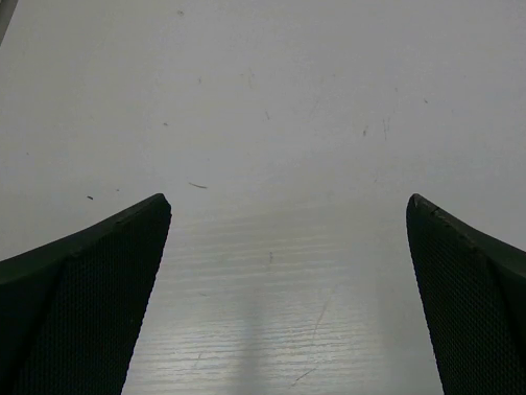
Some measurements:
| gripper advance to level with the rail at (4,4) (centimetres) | 29.2 |
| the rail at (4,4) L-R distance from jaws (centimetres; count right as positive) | -29.6 |
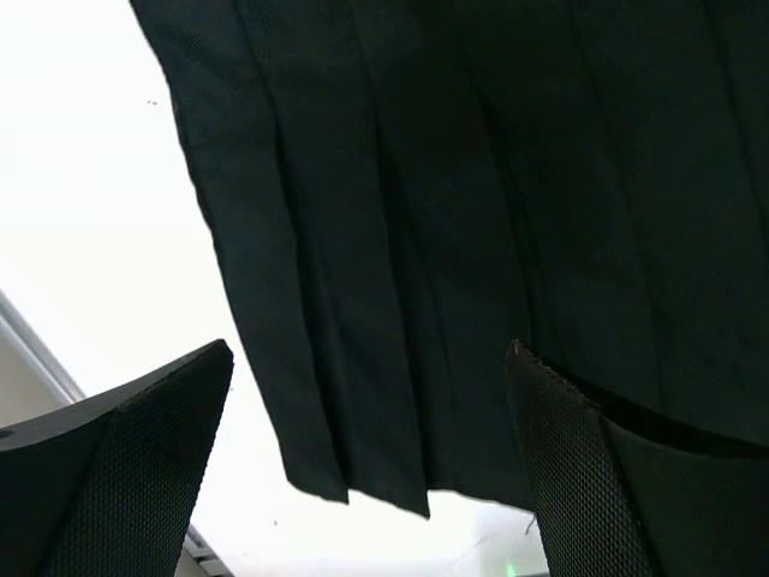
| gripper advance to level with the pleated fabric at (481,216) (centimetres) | 8.3 |
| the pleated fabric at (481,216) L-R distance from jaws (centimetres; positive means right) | 5.0 |
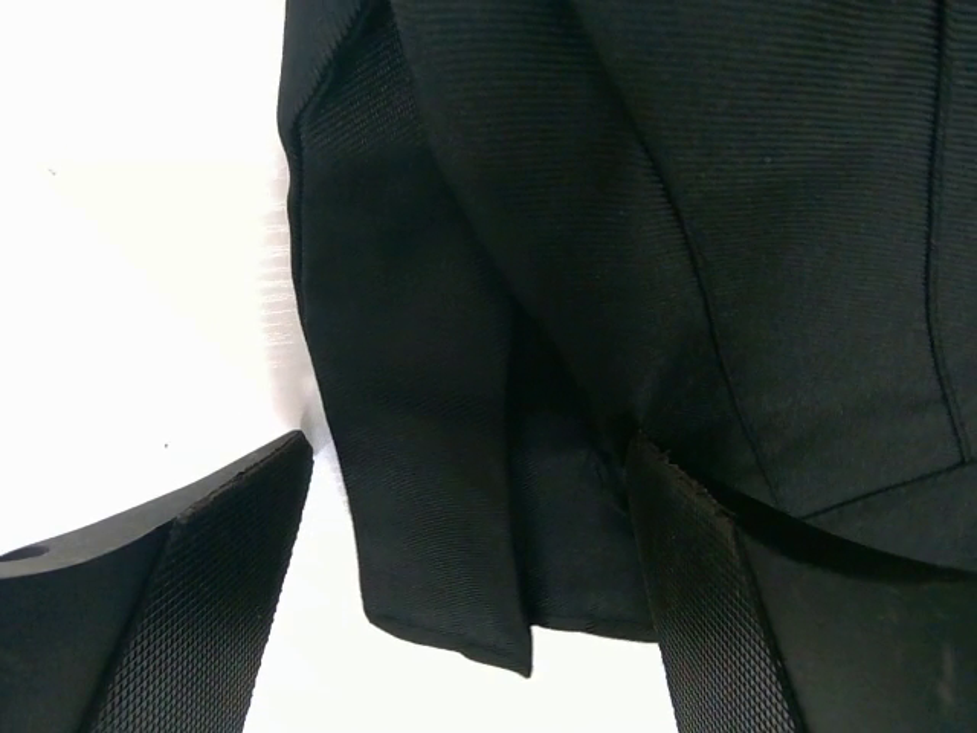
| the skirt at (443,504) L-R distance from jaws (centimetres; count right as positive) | -0.5 |
